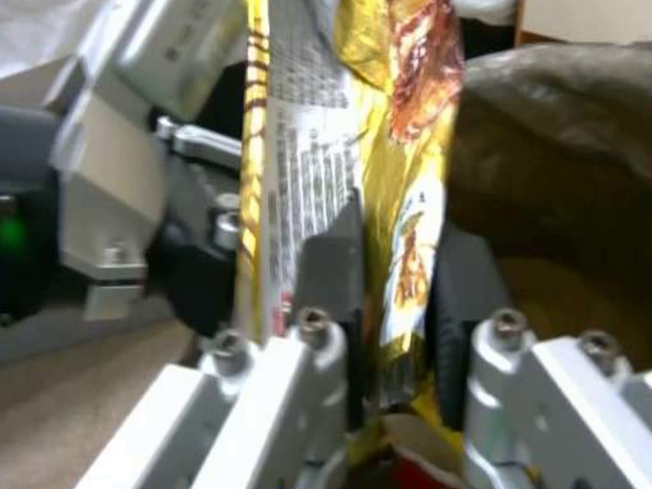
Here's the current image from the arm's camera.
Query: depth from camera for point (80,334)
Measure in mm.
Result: I'd estimate 724 mm.
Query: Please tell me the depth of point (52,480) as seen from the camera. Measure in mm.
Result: It's about 575 mm away.
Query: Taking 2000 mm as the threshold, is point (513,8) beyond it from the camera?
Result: nope
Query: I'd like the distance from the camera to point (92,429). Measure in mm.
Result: Point (92,429) sits about 621 mm away.
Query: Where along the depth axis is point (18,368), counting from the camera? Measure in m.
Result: I'd say 0.718 m.
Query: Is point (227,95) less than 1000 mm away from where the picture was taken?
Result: yep
